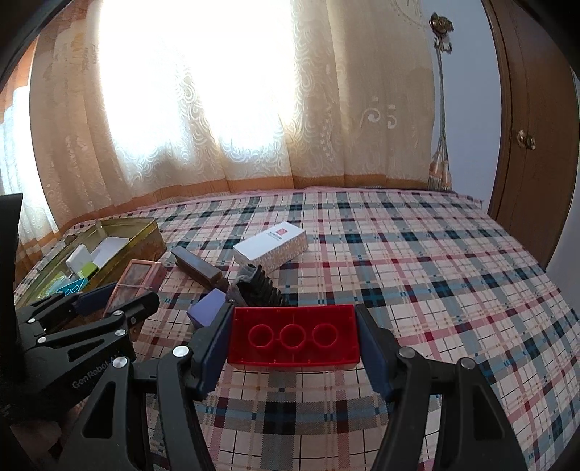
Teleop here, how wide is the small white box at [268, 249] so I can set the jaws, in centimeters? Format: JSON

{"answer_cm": 4.6}

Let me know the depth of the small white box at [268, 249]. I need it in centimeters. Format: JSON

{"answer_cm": 23.7}

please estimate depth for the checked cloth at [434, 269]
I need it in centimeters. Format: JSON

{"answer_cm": 22.6}

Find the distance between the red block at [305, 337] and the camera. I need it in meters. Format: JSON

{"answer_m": 0.100}

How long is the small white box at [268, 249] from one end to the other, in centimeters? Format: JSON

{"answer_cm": 8.3}

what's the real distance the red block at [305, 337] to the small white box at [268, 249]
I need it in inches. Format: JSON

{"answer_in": 5.8}

